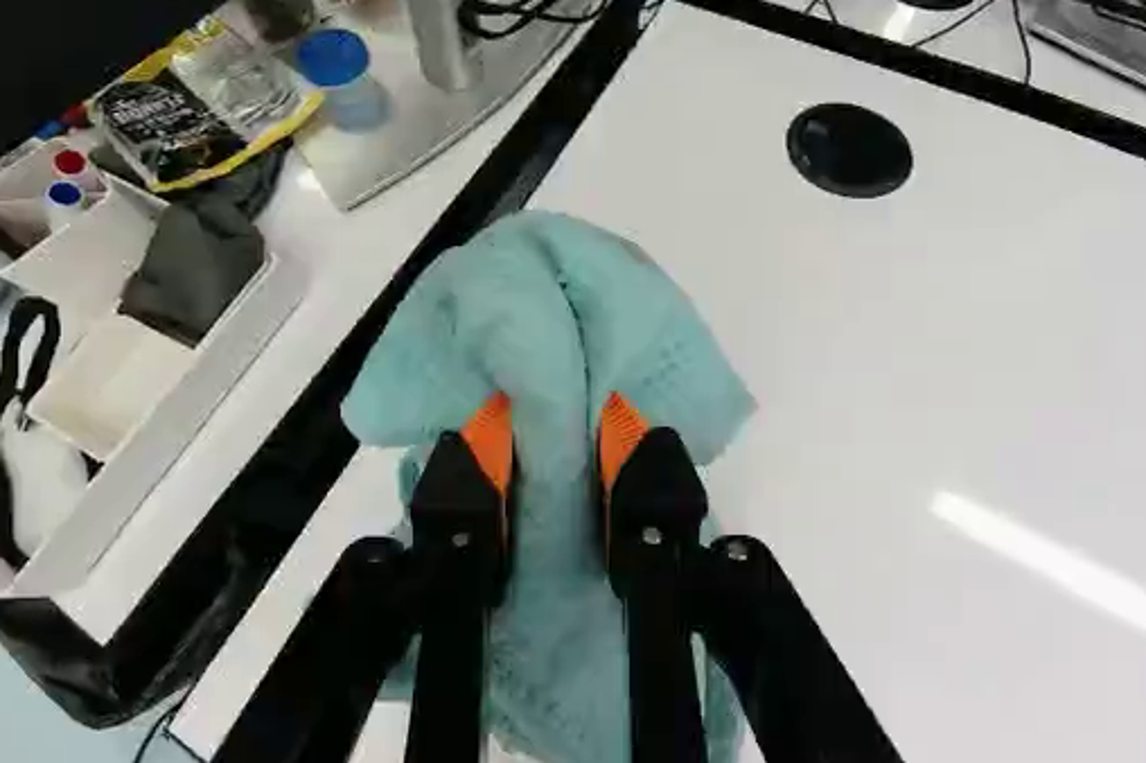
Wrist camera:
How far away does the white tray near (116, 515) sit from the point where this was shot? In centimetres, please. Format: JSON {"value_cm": 30.8}
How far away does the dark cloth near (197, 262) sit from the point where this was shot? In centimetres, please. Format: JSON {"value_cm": 33.4}
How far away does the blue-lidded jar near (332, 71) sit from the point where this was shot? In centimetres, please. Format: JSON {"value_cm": 42.4}
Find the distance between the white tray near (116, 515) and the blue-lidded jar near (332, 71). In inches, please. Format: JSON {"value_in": 13.4}
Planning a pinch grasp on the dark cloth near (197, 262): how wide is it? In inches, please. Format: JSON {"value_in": 2.7}
